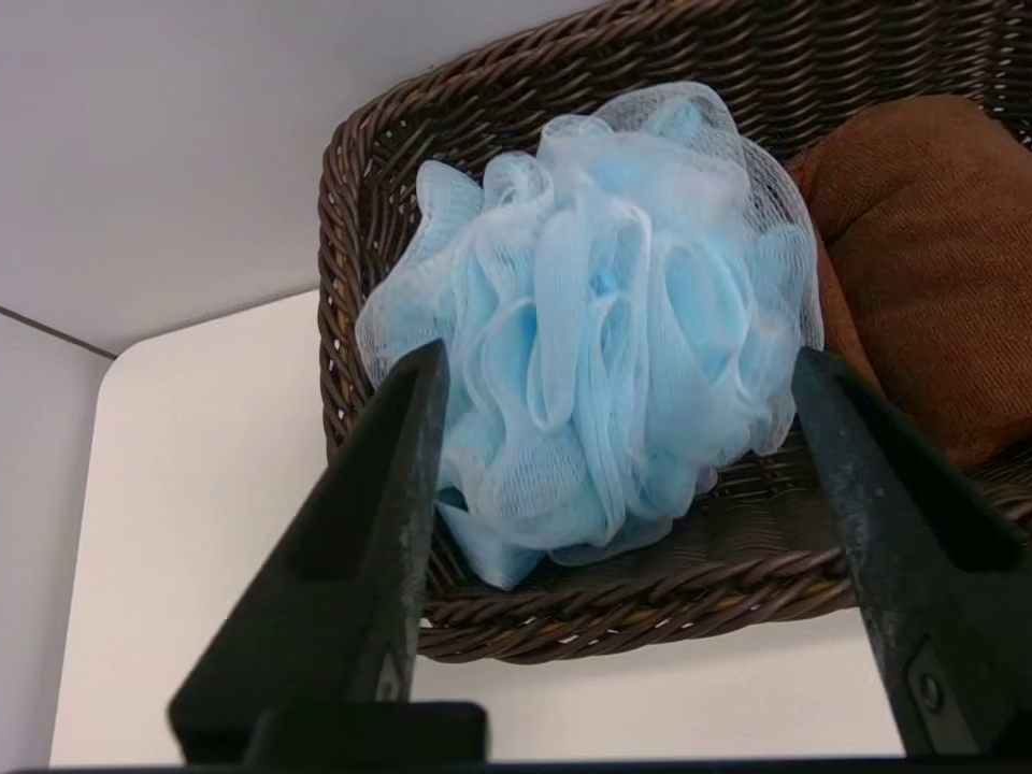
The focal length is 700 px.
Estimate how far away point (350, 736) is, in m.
0.06
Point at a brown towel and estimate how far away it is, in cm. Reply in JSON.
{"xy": [1002, 280], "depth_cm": 20.2}
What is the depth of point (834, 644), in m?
0.25
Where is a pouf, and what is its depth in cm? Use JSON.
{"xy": [591, 321], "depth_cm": 17.4}
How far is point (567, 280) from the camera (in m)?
0.17
